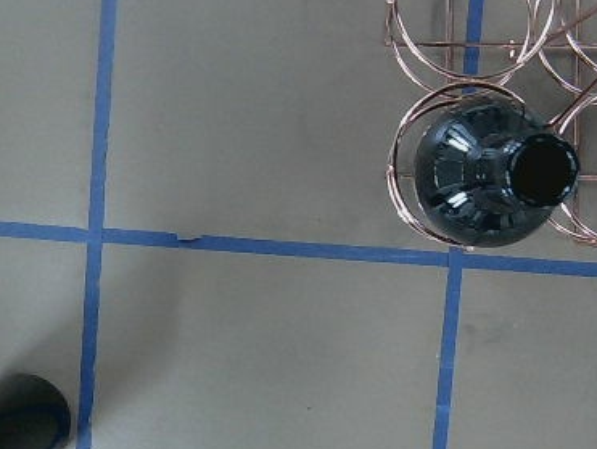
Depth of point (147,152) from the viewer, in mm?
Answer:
518 mm
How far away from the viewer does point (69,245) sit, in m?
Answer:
0.523 m
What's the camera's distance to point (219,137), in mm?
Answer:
513 mm
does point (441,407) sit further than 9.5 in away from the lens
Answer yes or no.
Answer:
Yes
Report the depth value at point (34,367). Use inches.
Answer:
20.7 in
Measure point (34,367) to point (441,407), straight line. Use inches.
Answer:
11.0 in
